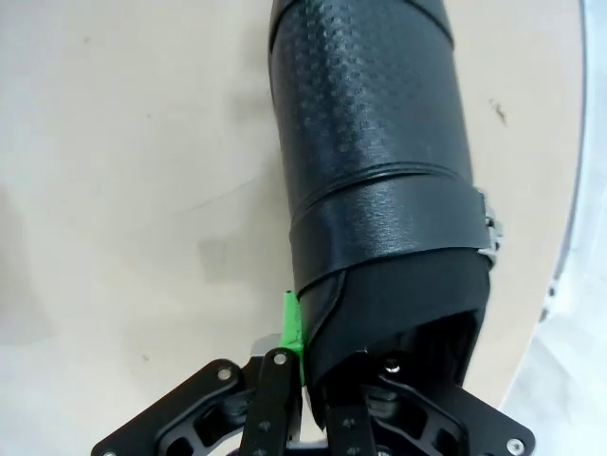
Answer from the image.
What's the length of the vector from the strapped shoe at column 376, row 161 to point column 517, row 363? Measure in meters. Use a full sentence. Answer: The segment joining the strapped shoe at column 376, row 161 and point column 517, row 363 has a length of 0.255 meters.
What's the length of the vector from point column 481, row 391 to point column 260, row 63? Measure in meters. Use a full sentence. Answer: The segment joining point column 481, row 391 and point column 260, row 63 has a length of 0.297 meters.
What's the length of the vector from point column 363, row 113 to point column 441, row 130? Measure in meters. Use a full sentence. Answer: The segment joining point column 363, row 113 and point column 441, row 130 has a length of 0.027 meters.
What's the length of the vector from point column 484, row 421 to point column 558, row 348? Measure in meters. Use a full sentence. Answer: The segment joining point column 484, row 421 and point column 558, row 348 has a length of 1.466 meters.
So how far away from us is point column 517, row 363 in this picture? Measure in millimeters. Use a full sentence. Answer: In this image, the depth of point column 517, row 363 is roughly 244 millimeters.
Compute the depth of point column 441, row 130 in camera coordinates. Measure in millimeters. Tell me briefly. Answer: Point column 441, row 130 is at a depth of 104 millimeters.
